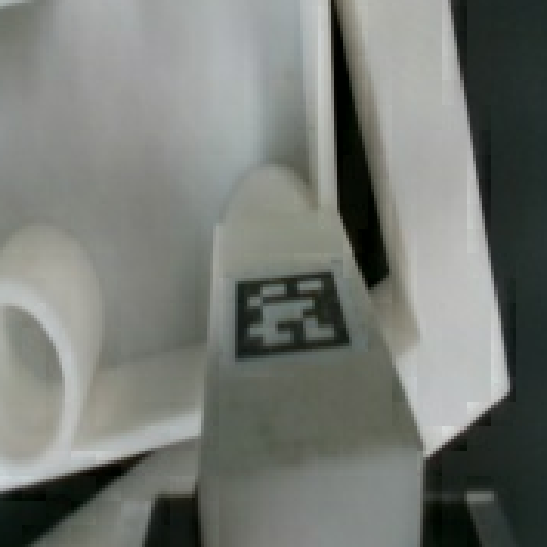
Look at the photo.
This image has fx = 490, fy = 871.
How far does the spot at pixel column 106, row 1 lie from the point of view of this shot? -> It's about 134 mm away.
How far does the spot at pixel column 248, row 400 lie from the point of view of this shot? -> It's about 70 mm away.
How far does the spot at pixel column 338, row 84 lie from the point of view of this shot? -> It's about 143 mm away.
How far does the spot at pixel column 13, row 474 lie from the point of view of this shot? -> It's about 127 mm away.
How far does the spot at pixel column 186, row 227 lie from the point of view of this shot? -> It's about 147 mm away.
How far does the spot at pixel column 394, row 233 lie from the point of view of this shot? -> It's about 128 mm away.
